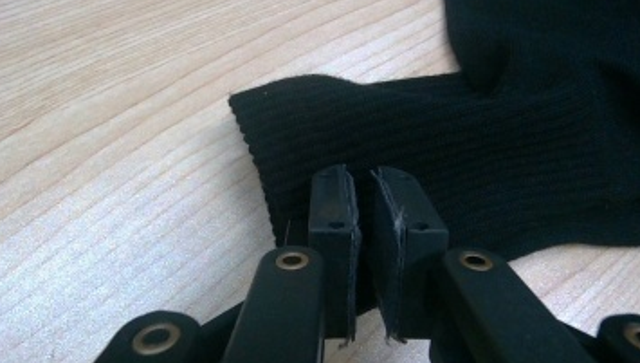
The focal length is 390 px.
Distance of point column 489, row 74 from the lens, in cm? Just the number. 14.9
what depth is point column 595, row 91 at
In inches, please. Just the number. 5.8
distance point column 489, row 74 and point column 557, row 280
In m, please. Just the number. 0.078
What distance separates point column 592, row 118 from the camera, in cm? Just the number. 13.9
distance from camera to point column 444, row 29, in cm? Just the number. 16.8
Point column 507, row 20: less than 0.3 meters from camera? yes
